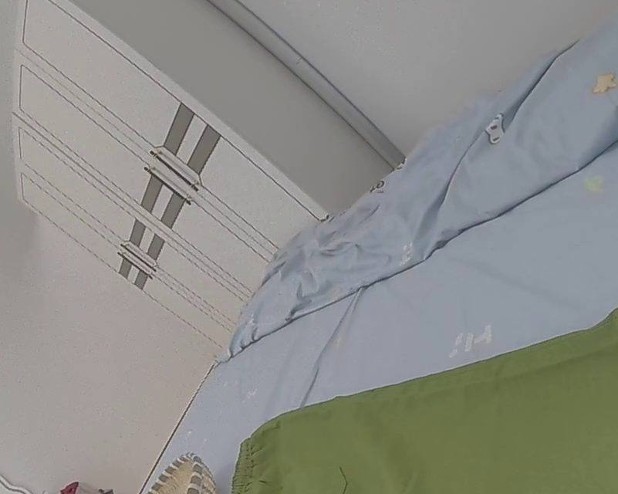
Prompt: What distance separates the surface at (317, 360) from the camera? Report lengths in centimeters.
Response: 65.8 centimeters or so.

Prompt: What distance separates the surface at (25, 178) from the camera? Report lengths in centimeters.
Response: 217.9 centimeters or so.

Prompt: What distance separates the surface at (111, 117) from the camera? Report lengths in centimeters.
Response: 157.6 centimeters or so.

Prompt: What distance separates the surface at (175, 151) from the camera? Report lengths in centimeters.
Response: 156.8 centimeters or so.

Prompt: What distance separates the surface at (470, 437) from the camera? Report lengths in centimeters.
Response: 26.6 centimeters or so.

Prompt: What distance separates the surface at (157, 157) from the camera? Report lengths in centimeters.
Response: 162.5 centimeters or so.

